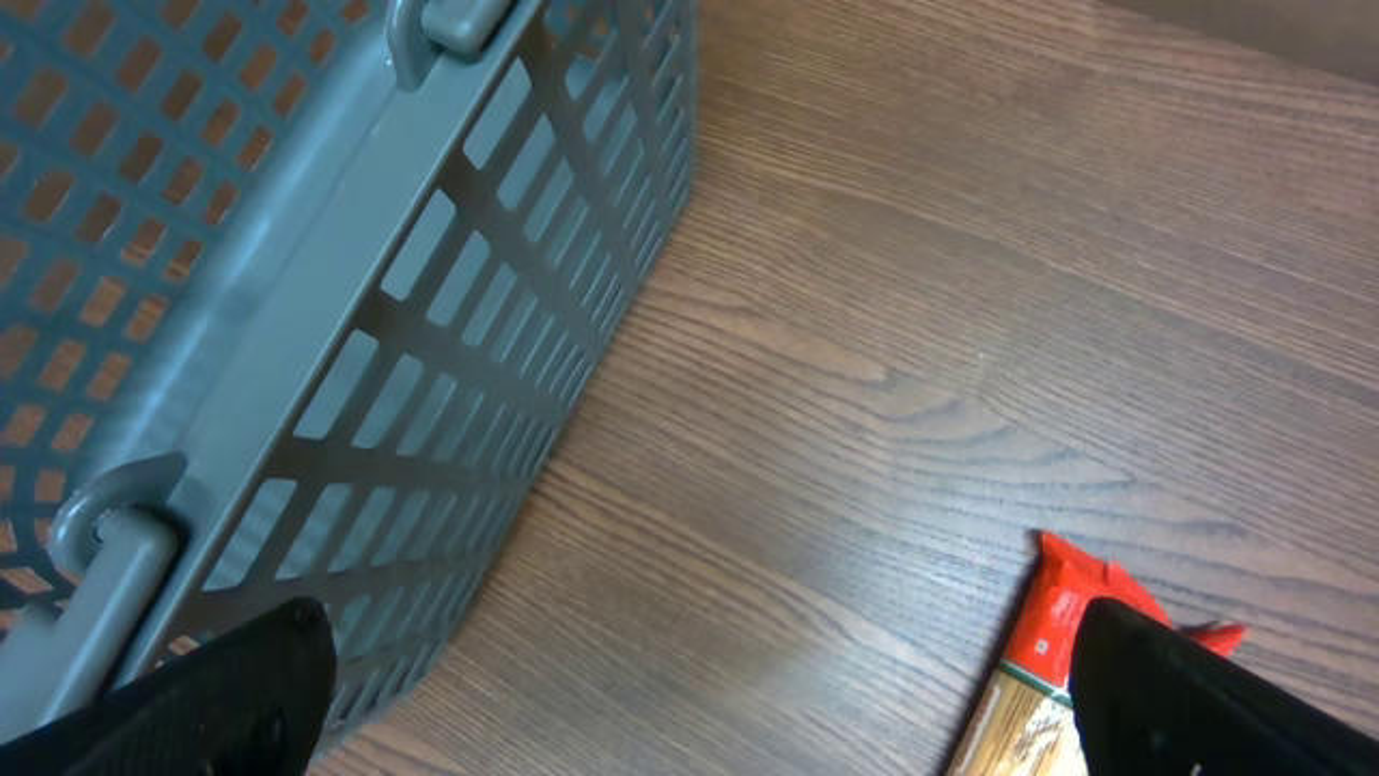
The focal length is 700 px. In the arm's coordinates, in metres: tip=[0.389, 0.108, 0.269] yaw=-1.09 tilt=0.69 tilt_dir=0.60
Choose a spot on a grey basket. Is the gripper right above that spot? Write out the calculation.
Grey basket: at (341, 212)
Where the gripper would land: (740, 576)
Gap right in the image: about -0.072 m
Gap up in the image: about 0.076 m
Image right, in the arm's axes = (cos(yaw), sin(yaw)) = (cos(-1.09), sin(-1.09)) = (0.462, -0.887)
Image up, in the arm's axes = (-sin(yaw), cos(yaw)) = (0.887, 0.462)
Move = gap right * image right + gap up * image up = -0.072 * (0.462, -0.887) + 0.076 * (0.887, 0.462) = (0.034, 0.099) m
Target = tip + move = (0.389, 0.108) + (0.034, 0.099) = (0.423, 0.207) m
Length of the move = sqrt(0.034^2 + 0.099^2) = 0.105 m
Lined up (within 0.02 m)? 0.105 >= 0.02, so no
